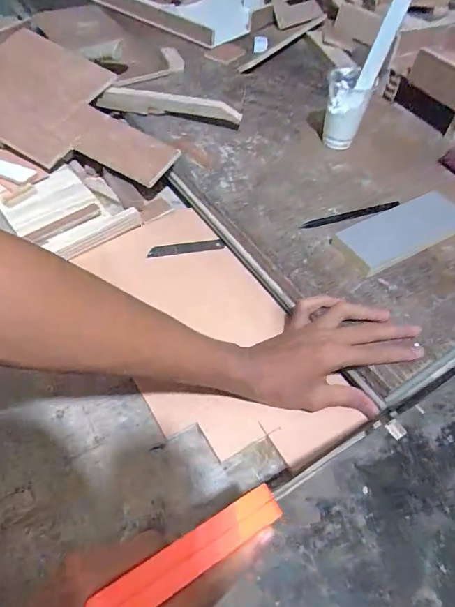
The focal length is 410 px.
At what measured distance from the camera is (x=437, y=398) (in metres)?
1.310

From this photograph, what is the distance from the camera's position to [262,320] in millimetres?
631

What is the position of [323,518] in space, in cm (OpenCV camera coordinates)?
(25.7, 57.8, 109.9)

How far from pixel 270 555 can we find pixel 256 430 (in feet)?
2.733

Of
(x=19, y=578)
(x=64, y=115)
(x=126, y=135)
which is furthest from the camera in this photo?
(x=64, y=115)

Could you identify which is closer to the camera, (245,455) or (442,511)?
(245,455)

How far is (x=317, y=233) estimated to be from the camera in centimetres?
49.5

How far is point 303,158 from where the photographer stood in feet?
1.957

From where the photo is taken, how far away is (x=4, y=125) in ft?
2.369

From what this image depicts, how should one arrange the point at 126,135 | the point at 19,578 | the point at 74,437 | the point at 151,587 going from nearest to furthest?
the point at 151,587 → the point at 19,578 → the point at 74,437 → the point at 126,135

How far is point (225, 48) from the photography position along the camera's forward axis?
804mm

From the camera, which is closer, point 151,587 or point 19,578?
point 151,587

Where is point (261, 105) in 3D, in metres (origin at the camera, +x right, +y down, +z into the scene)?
(0.057, -0.335, 0.690)

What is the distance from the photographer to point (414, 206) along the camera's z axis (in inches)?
20.06

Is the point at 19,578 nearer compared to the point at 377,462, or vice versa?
the point at 19,578

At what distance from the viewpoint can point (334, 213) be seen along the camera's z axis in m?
0.522

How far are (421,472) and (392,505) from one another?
0.456ft

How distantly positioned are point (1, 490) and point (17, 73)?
68.0cm

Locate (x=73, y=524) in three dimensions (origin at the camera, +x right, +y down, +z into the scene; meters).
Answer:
(-0.131, 0.188, 0.348)

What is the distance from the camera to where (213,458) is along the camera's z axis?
38.2cm

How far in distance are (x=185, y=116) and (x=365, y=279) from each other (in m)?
0.384

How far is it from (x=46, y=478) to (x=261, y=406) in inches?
8.22

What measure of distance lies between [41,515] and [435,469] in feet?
3.887
